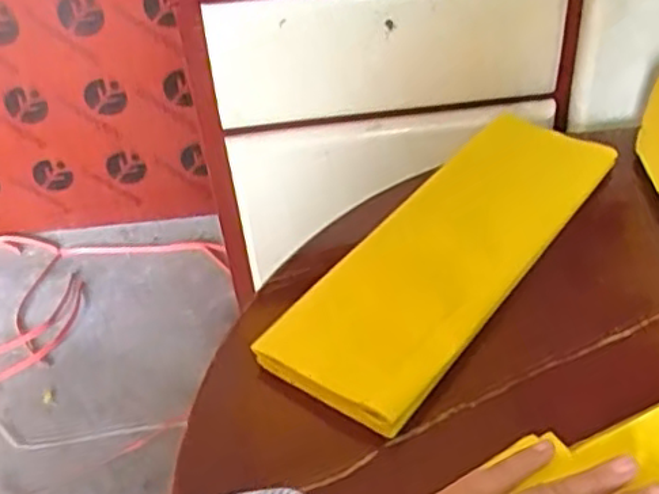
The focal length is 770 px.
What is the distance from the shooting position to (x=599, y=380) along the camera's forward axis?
1.669 feet

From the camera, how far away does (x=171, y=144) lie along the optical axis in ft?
4.48

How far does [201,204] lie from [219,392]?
94.8cm

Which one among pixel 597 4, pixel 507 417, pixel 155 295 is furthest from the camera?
pixel 155 295

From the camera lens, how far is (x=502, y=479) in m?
0.43

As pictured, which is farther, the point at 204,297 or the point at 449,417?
the point at 204,297

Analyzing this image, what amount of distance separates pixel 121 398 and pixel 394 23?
2.703 ft

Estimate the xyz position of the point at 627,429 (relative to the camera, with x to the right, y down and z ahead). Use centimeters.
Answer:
(17.8, 10.9, 46.7)

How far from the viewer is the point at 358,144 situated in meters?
0.79

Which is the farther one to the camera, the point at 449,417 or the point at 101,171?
the point at 101,171

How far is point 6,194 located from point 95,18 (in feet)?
1.32

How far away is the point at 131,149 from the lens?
1.36 m

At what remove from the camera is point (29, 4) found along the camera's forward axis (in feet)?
3.82

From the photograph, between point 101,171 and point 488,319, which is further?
point 101,171

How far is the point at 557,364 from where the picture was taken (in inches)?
20.69

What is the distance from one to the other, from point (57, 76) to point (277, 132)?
62.1cm

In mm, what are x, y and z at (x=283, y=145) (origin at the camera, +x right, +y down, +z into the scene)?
(-47, -103, 788)

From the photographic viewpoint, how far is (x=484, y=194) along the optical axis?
62.4 centimetres

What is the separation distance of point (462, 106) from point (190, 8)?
0.28m

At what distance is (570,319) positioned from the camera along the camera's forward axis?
1.832 feet

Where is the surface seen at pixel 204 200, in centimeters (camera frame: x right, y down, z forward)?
(-23.7, -8.9, 145.6)

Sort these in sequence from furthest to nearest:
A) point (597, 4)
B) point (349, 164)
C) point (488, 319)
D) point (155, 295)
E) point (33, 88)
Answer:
point (155, 295) > point (33, 88) > point (349, 164) > point (597, 4) > point (488, 319)

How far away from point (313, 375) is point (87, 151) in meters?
0.98
